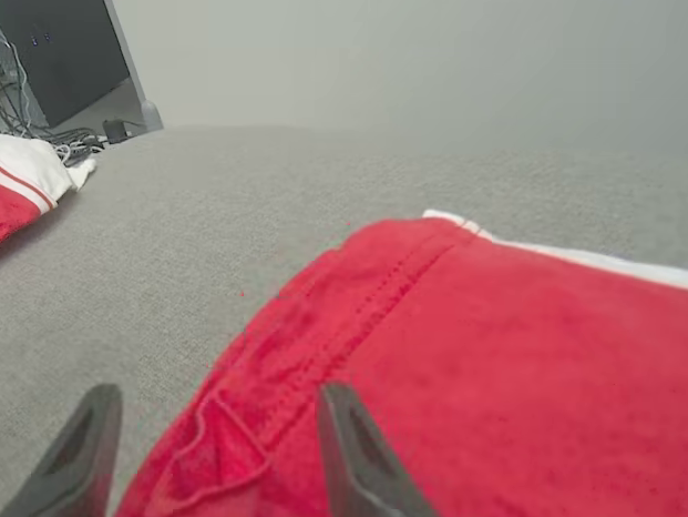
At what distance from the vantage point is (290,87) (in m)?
0.851

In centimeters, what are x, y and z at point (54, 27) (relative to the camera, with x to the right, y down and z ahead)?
(-97.0, -79.4, 181.3)

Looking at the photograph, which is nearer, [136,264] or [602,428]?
[602,428]

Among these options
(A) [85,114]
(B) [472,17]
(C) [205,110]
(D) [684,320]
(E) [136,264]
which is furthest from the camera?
(A) [85,114]

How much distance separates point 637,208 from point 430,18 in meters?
0.483

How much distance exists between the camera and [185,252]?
0.294 meters

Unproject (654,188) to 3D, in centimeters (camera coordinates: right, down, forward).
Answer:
(13.7, -3.0, 29.4)

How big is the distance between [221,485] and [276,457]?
0.013 m

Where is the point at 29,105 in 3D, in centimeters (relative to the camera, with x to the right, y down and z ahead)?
(-106.3, -53.8, 177.8)

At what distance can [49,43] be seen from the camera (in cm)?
180.2

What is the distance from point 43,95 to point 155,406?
1966mm

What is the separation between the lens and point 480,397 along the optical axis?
121mm

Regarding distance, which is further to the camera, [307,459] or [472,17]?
[472,17]

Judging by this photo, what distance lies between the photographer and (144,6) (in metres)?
0.925

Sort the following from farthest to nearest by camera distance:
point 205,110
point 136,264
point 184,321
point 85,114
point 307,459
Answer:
point 85,114
point 205,110
point 136,264
point 184,321
point 307,459

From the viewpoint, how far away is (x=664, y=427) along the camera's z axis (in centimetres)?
11.3

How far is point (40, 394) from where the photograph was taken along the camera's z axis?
212 millimetres

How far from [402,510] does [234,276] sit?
19.9cm

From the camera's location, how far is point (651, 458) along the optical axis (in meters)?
0.109

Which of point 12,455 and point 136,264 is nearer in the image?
point 12,455

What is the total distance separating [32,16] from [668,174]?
197.5cm

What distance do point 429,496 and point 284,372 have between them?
0.040 metres

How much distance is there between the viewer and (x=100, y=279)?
0.933ft
